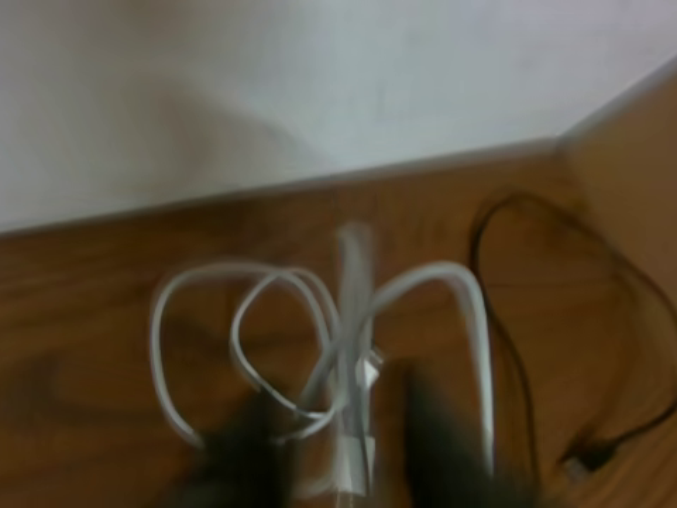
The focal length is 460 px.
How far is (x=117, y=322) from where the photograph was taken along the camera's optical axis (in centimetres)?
23.7

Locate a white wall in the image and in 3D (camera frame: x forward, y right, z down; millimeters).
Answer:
[232, 98], at (195, -46, -67)

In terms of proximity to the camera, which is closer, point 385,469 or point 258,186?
point 385,469

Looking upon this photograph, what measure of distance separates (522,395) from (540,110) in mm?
223

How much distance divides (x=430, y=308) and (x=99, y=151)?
22.8cm

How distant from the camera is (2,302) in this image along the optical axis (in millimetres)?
218

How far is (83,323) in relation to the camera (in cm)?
23.0

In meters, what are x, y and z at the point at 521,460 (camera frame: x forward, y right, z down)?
(0.309, 0.122, 0.139)

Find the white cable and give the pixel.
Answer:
[301,332]

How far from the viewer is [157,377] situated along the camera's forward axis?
0.236 meters

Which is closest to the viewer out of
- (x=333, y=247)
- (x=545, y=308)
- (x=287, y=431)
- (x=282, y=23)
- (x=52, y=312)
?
(x=282, y=23)

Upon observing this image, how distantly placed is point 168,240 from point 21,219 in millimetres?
73

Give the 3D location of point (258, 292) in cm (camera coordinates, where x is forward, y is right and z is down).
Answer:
(27.6, -4.8, 2.3)

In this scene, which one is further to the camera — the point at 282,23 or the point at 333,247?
the point at 333,247

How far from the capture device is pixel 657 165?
38.3 cm

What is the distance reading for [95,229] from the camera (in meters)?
0.248

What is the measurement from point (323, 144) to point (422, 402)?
0.706ft

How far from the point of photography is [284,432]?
253 mm

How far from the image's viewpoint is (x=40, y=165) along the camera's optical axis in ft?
0.609
